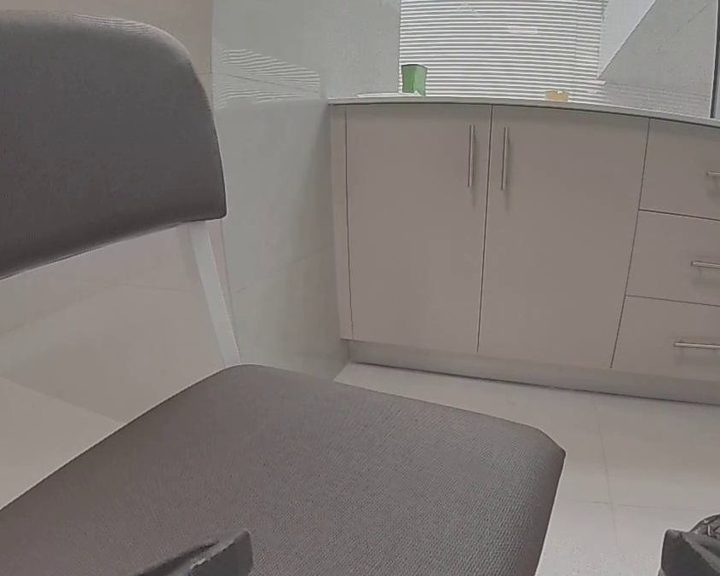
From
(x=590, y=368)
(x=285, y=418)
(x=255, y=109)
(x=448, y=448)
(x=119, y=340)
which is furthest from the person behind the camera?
(x=590, y=368)

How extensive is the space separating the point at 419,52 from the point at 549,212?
0.893m

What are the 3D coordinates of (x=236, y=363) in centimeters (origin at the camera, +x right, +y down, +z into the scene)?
(-14.5, 8.6, 51.1)

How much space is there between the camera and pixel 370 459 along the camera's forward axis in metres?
0.318

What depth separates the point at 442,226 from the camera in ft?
3.668

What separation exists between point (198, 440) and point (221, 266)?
1.676 feet

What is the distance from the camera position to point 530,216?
1.024m

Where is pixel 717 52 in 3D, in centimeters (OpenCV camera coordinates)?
(116.0, -84.2, 108.5)

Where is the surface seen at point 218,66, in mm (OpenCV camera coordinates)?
(-255, -383, 730)

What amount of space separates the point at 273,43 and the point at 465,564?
0.948 metres

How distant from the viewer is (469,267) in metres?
1.126

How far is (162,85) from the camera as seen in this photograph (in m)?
0.398

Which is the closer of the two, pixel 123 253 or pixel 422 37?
pixel 123 253

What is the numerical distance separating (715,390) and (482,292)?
2.504 ft

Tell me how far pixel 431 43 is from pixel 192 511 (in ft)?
5.403

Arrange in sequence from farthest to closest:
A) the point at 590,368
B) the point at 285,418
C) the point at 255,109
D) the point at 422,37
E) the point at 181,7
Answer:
the point at 422,37
the point at 590,368
the point at 255,109
the point at 181,7
the point at 285,418

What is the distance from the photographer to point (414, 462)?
1.022 feet

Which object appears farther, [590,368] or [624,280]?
[590,368]

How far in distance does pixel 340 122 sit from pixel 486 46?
71.5cm

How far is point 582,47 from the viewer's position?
130.3 cm

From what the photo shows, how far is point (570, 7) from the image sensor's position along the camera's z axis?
1277mm

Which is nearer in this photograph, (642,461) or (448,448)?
(448,448)

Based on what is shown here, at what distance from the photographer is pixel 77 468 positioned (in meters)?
0.327
